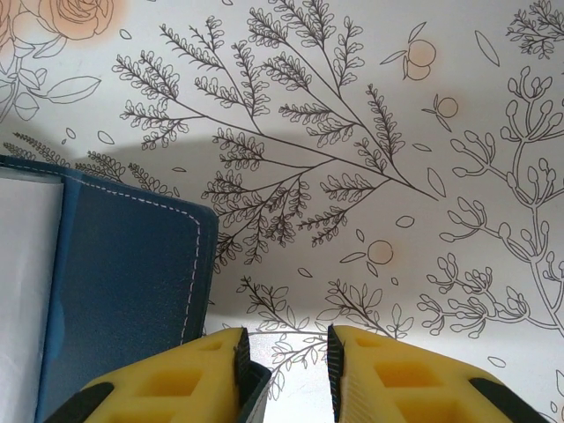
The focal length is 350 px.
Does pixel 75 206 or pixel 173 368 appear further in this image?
pixel 75 206

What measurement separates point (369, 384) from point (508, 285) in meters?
0.088

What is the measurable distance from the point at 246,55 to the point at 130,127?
4.9cm

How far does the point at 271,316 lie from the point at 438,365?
0.227 ft

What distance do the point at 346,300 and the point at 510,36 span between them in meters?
0.106

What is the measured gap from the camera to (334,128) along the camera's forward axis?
120 millimetres

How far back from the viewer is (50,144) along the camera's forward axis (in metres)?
0.125

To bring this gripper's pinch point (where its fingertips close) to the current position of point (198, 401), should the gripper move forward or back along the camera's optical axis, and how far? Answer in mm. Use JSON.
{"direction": "back", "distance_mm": 36}

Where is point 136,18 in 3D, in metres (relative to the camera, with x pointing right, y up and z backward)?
(-0.052, 0.068, -0.119)

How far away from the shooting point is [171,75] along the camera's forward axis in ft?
0.396

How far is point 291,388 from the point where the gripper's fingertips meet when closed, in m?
0.047

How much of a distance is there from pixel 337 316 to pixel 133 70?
0.115 meters

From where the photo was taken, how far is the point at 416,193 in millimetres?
120

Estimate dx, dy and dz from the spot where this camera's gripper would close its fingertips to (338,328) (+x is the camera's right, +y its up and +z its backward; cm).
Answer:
(1.2, 0.6, 0.7)

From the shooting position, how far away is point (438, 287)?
0.123 metres

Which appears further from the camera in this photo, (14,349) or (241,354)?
(14,349)

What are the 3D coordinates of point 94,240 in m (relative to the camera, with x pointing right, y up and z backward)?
(-0.061, -0.009, -0.110)

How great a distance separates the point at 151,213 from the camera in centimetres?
10.5

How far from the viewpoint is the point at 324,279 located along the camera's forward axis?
12.4 cm

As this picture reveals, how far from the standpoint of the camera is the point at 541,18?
0.113 metres

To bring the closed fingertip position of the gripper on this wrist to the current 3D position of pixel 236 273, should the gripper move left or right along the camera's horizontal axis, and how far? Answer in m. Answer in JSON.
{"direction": "left", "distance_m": 0.019}

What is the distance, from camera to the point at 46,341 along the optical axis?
0.118 m

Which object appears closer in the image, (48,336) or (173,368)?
(173,368)

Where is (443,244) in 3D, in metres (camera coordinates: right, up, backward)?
(0.056, -0.012, -0.121)

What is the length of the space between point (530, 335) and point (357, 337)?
8.4cm
